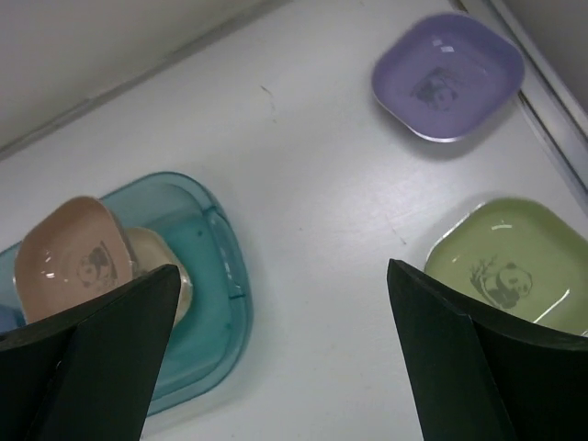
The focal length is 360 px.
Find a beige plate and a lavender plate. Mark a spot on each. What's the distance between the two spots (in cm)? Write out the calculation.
Beige plate: at (74, 257), depth ~ 40.1 cm
Lavender plate: at (452, 71), depth ~ 43.2 cm
Offset in the image plane ~ 48.7 cm
Depth offset = 43.2 - 40.1 = 3.1 cm
Distance = sqrt(offset in the image plane**2 + depth offset**2) = sqrt(48.7**2 + 3.1**2) = 48.8 cm
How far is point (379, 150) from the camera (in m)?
0.440
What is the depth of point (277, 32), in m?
0.517
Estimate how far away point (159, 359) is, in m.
0.127
